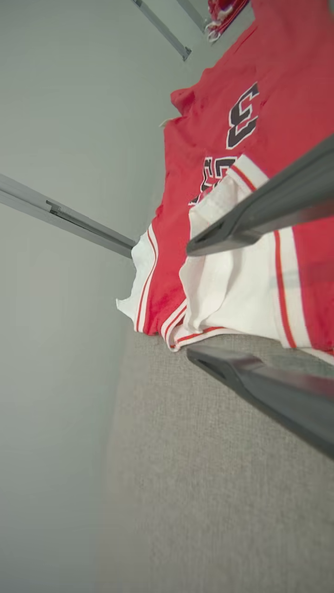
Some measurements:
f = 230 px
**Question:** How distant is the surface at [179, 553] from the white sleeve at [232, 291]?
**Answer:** About 20.4 centimeters.

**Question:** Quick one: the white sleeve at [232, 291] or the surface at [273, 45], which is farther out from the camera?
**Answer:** The surface at [273, 45].

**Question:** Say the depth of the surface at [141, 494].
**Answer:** About 22.1 centimeters.

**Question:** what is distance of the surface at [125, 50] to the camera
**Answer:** About 77.0 centimeters.

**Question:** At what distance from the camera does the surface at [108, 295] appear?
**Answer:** About 60.9 centimeters.

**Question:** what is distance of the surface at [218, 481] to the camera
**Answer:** About 15.6 centimeters.

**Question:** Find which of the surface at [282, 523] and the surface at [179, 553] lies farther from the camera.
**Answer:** The surface at [179, 553].

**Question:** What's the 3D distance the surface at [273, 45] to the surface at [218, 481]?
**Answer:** About 40.6 centimeters.

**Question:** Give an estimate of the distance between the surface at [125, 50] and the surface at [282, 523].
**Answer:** About 120.7 centimeters.

